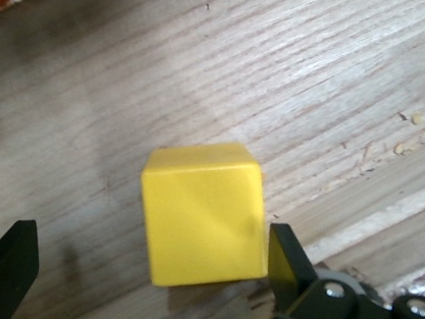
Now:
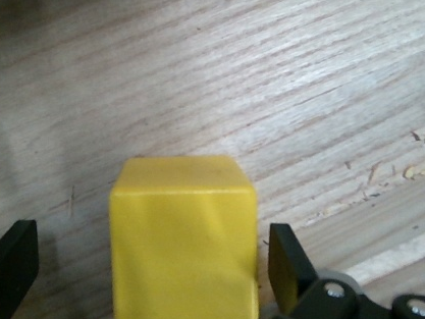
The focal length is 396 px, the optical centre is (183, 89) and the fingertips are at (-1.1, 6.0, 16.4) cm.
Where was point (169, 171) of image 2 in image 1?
[188, 156]
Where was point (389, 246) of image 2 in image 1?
[379, 208]
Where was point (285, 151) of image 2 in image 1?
[288, 136]
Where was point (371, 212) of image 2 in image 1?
[366, 184]
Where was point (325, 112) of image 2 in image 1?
[320, 100]
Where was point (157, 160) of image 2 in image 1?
[178, 149]
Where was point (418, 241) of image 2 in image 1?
[402, 203]
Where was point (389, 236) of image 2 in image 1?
[379, 201]
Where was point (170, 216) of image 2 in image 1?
[191, 190]
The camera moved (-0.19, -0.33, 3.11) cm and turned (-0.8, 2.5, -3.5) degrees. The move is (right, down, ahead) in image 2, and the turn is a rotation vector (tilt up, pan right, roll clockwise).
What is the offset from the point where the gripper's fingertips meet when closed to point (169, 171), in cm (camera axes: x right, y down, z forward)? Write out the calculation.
Same point in image 1: (188, 156)
Lens distortion: small
With the camera's turn undone = (188, 156) rotated by (0.8, -2.5, 3.5) degrees = (167, 150)
Parallax in y = 150 - 171 = -21 px
Pixels from centre = 150 - 89 = 61 px
Depth = (focal length * move down - pixels from centre * move ahead) / parallax = (396 * (-0.33) - 61 * 3.11) / (-21) = (-130.68 - 189.71) / (-21) = -320.39 / (-21) = 15.3 cm
Right of the camera = (x - centre x) * depth / focal length = (169 - 183) * 15.3 / 396 = -0.5 cm
Down from the camera = (y - centre y) * depth / focal length = (171 - 89) * 15.3 / 396 = 3.2 cm
From the fingertips = (right, down, depth) - fingertips = (-0.5, 3.2, 15.3) - (-1.1, 6.0, 16.4) = (0.6, -2.8, -1.1) cm
If I closed now, would that point be between the fingertips? no
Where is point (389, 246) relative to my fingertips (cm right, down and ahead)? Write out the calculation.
Same point in image 1: (379, 208)
Lens distortion: small
With the camera's turn undone = (379, 208) rotated by (0.8, -2.5, 3.5) degrees = (350, 211)
Parallax in x = 350 - 389 = -39 px
Pixels from centre = 350 - 183 = 167 px
Depth = (focal length * move right - pixels from centre * move ahead) / parallax = (396 * (-0.19) - 167 * 3.11) / (-39) = (-75.24 - 519.37) / (-39) = -594.61 / (-39) = 15.2 cm
Right of the camera = (x - centre x) * depth / focal length = (389 - 183) * 15.2 / 396 = 7.9 cm
Down from the camera = (y - centre y) * depth / focal length = (246 - 89) * 15.2 / 396 = 6.0 cm
From the fingertips = (right, down, depth) - fingertips = (7.9, 6.0, 15.2) - (-1.1, 6.0, 16.4) = (9.0, 0.0, -1.2) cm
If I closed now, would that point be between the fingertips? no
